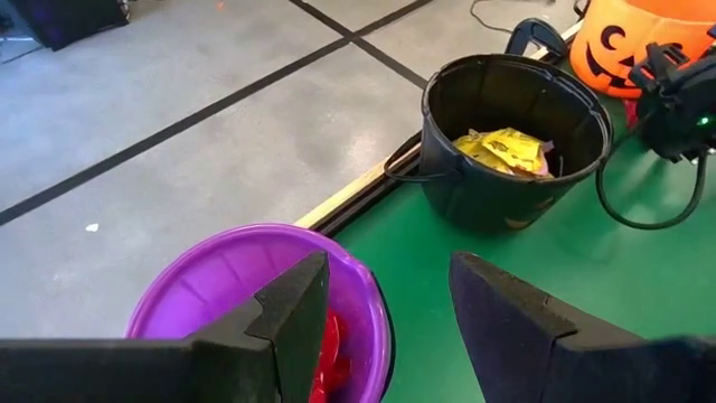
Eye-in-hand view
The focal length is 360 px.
Would cropping away the left half of this picture keep the black bucket at (490, 93) in view?
Yes
Suppose a camera move to centre the purple bucket at (222, 270) is too small. Which side of centre will the purple bucket at (222, 270) still be on, right or left?
Left
For a person standing where the camera is and facing the same way, which hand, left or right, is farther from the black bucket at (490, 93)?
Left
